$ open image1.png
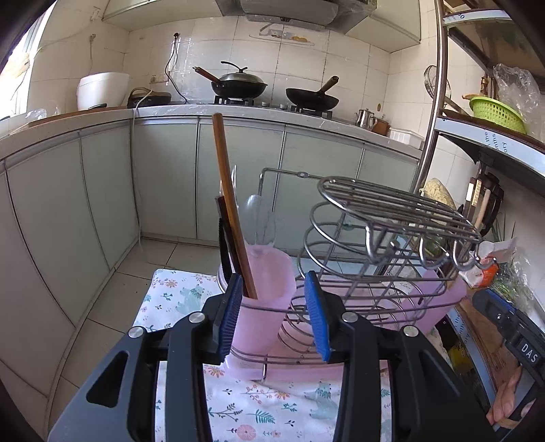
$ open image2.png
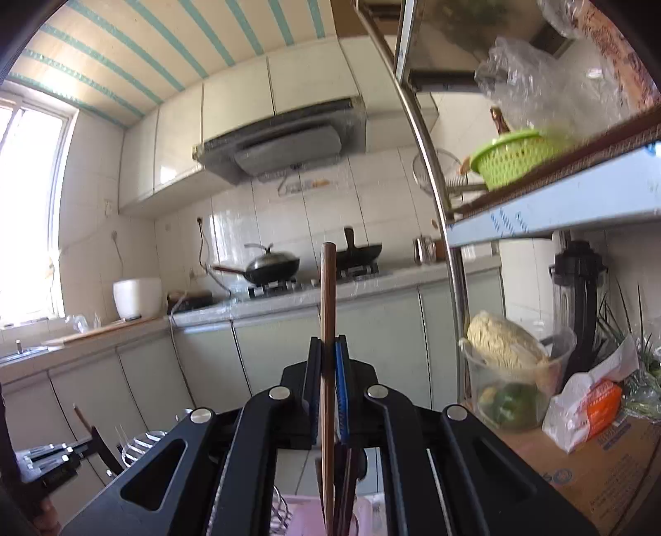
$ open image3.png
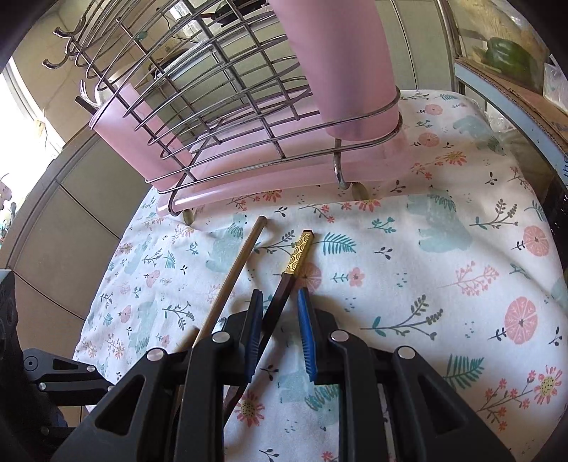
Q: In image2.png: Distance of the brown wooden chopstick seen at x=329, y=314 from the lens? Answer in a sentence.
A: Measured from the camera, the brown wooden chopstick seen at x=329, y=314 is 12.0 cm away.
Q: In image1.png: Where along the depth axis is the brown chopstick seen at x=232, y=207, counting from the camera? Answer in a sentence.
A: The brown chopstick seen at x=232, y=207 appears at a camera distance of 13.9 cm.
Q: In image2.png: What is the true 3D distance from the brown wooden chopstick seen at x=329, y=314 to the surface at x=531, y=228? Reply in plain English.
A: Straight-line distance, the brown wooden chopstick seen at x=329, y=314 to the surface at x=531, y=228: 23.0 cm.
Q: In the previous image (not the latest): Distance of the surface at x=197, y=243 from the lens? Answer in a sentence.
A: The surface at x=197, y=243 is at a depth of 161.6 cm.
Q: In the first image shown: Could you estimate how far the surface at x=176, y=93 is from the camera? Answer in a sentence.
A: The surface at x=176, y=93 appears at a camera distance of 115.3 cm.
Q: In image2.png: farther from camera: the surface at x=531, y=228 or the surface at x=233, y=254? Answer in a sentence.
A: Of the surface at x=531, y=228 and the surface at x=233, y=254, the more remote from the camera is the surface at x=233, y=254.
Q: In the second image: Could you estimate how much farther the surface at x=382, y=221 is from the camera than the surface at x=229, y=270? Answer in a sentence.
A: The range offset of the surface at x=382, y=221 beyond the surface at x=229, y=270 is 35.6 cm.
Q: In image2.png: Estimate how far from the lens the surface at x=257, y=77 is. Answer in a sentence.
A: The z-distance from the camera to the surface at x=257, y=77 is 109.5 cm.
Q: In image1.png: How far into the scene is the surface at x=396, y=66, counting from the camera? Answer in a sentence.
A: As far as I can tell, the surface at x=396, y=66 is 99.3 cm from the camera.
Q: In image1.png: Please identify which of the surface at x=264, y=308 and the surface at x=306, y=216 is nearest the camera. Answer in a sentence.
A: The surface at x=264, y=308 and the surface at x=306, y=216 differ in depth, and the closer of them is the surface at x=264, y=308.
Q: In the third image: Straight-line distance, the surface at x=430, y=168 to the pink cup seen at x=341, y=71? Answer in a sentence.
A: In the real scene, the surface at x=430, y=168 and the pink cup seen at x=341, y=71 are separated by 9.3 cm, point to point.
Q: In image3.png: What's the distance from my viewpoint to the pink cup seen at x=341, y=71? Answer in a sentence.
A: Measured from the camera, the pink cup seen at x=341, y=71 is 8.6 cm away.
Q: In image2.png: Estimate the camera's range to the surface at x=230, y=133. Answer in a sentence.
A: The camera sees the surface at x=230, y=133 at a depth of 102.0 cm.
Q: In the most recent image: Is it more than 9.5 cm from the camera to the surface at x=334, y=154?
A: yes
